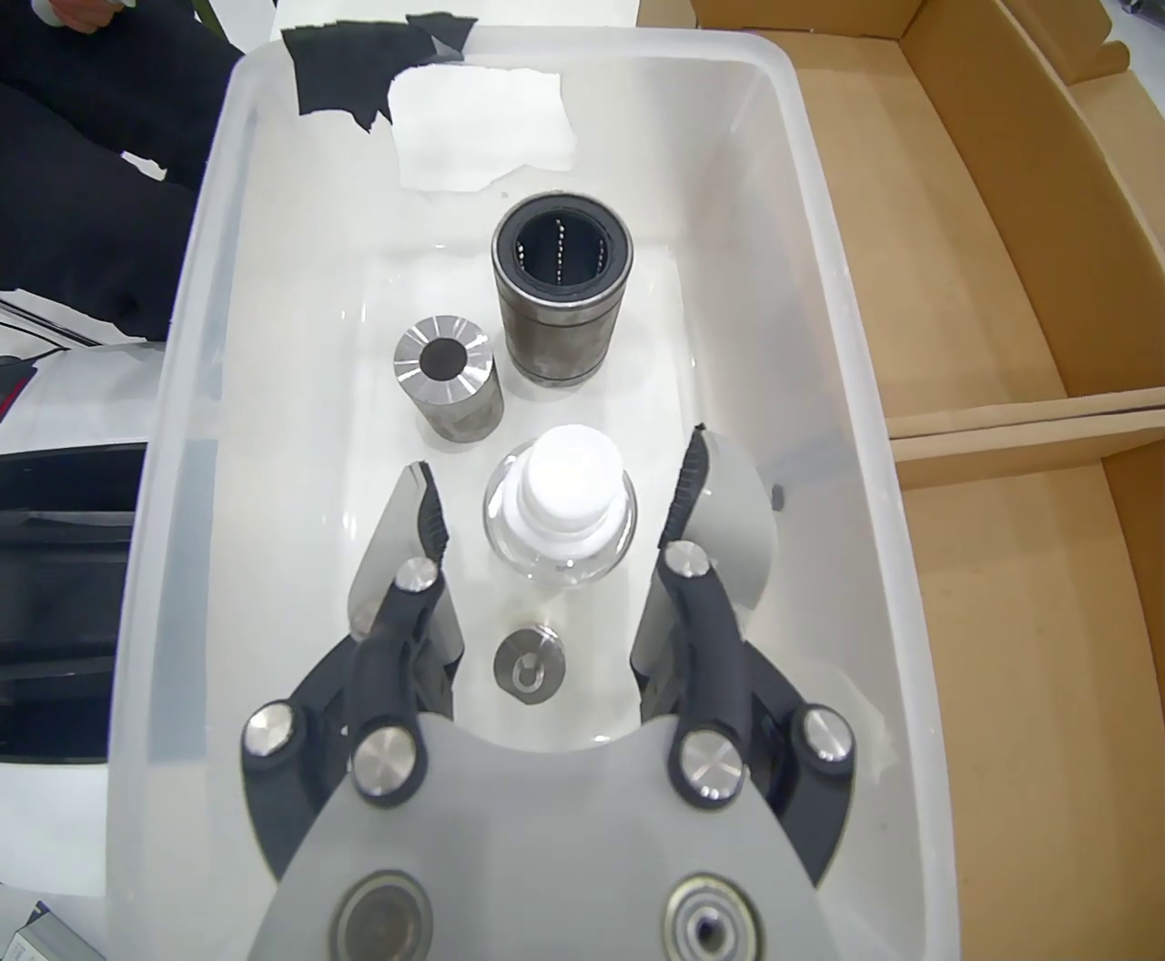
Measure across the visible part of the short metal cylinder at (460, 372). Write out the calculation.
Physical span ≈ 3.5 cm
Edges: (415, 404), (492, 351)
Span in pixels = √((492 − 415)² + (404 − 351)²) = 93 px
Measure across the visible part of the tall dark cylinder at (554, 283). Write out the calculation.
Physical span ≈ 7.8 cm
Edges: (531, 378), (576, 193)
Span in pixels = √((576 − 531)² + (378 − 193)²) = 190 px
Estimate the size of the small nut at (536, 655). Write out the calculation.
Physical span ≈ 2.3 cm
Edges: (510, 693), (554, 632)
Span in pixels = √((554 − 510)² + (693 − 632)²) = 75 px
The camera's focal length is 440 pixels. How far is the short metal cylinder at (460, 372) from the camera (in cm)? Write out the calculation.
Distance from the camera = focal length × physical span ÷ span in pixels = 440 × 3.5 ÷ 93 = 16.6 cm
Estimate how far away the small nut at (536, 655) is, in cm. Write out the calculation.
Distance from the camera = focal length × physical span ÷ span in pixels = 440 × 2.3 ÷ 75 = 13.5 cm
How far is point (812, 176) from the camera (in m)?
0.14
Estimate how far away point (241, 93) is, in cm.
13.7
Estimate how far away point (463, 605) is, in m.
0.19
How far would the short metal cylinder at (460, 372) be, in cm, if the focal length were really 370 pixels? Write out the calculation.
Distance from the camera = focal length × physical span ÷ span in pixels = 370 × 3.5 ÷ 93 = 13.9 cm
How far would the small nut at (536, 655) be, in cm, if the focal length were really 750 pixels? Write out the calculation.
Distance from the camera = focal length × physical span ÷ span in pixels = 750 × 2.3 ÷ 75 = 23.0 cm
